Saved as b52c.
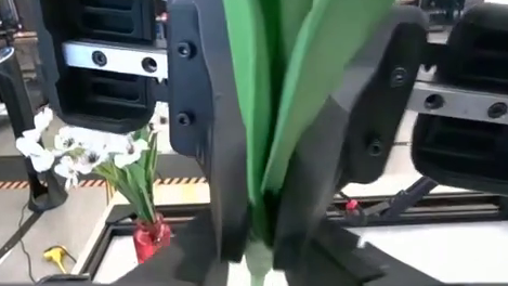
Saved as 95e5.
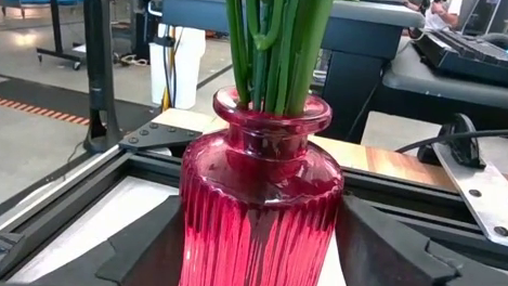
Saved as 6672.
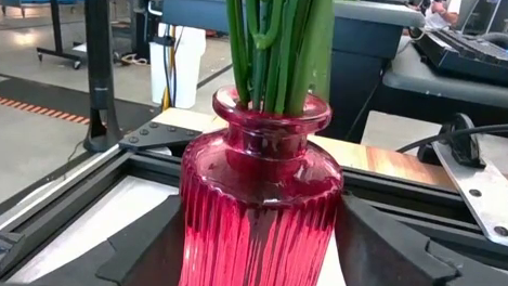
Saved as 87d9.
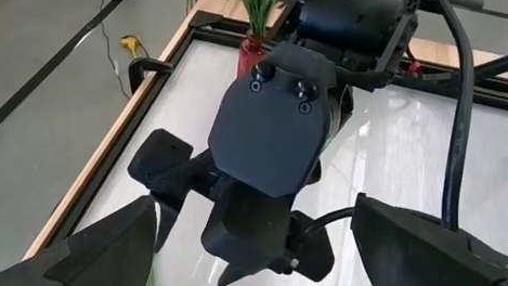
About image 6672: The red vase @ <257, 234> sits 3.8in from the camera.
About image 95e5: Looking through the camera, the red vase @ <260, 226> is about 3.8in away.
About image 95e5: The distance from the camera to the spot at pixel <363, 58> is 20.7in.
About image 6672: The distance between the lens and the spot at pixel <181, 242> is 3.9in.
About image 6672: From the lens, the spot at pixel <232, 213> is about 3.7in away.
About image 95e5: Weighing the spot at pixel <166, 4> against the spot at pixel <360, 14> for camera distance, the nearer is the spot at pixel <360, 14>.
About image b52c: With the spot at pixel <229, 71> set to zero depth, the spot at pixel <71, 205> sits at 81.9in.
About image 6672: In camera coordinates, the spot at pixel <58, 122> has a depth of 88.6in.
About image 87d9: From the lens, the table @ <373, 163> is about 22.7in away.
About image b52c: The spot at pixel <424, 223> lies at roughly 25.4in from the camera.
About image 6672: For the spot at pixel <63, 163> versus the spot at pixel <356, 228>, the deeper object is the spot at pixel <63, 163>.
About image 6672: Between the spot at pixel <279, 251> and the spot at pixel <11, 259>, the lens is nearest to the spot at pixel <279, 251>.
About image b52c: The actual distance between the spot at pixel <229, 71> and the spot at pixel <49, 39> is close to 3.2in.
